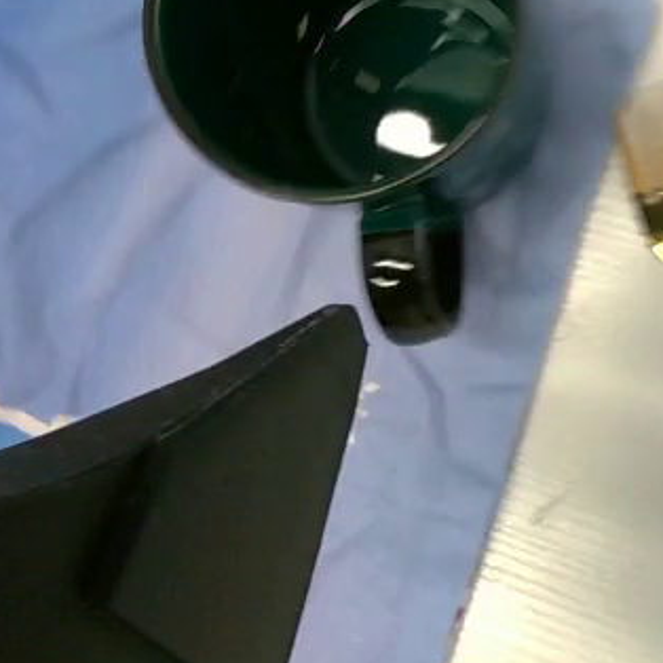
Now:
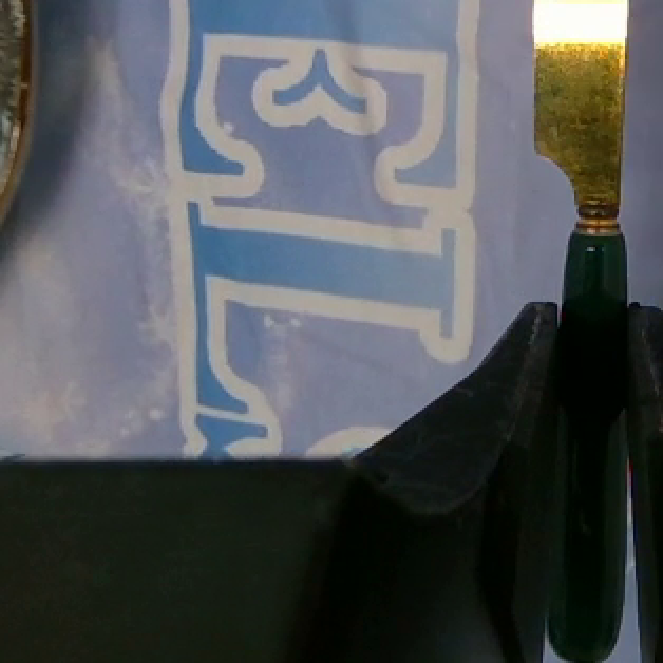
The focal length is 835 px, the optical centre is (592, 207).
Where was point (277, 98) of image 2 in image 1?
hidden
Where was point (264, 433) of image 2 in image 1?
out of view
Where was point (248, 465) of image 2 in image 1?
on the gripper
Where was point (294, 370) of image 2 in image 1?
out of view
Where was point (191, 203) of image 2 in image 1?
out of view
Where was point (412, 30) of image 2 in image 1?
hidden
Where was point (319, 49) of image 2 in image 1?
hidden
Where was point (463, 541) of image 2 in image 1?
on the gripper
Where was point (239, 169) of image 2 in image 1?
out of view
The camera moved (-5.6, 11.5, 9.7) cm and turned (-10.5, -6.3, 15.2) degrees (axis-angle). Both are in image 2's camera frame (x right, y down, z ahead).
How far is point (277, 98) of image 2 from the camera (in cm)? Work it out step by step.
Same point in image 1: hidden, so can't triangulate
Estimated depth ≈ 19.4 cm
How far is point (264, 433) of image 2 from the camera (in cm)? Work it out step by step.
Same point in image 1: out of view, so can't triangulate
Estimated depth ≈ 20.4 cm
